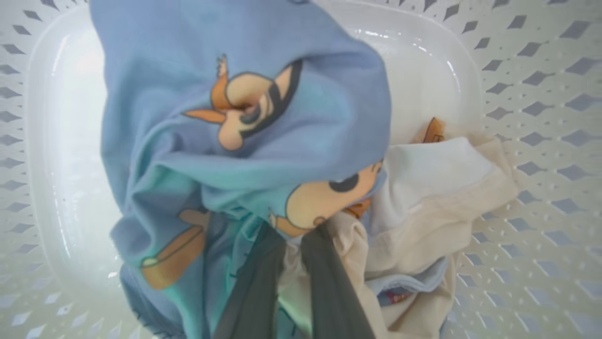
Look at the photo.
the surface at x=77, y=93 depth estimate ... 12.3 cm
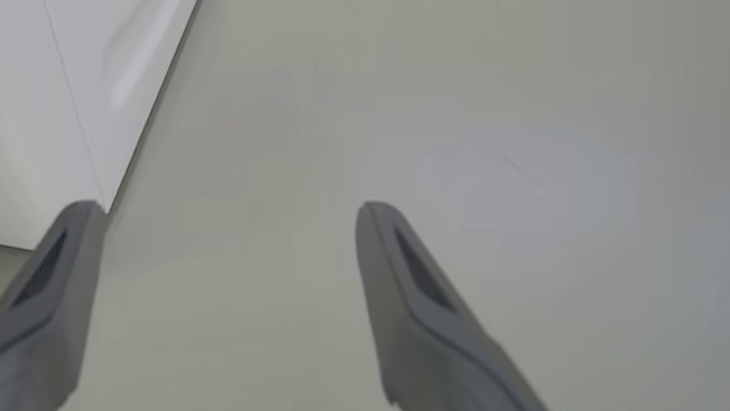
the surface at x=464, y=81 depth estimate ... 55.3 cm
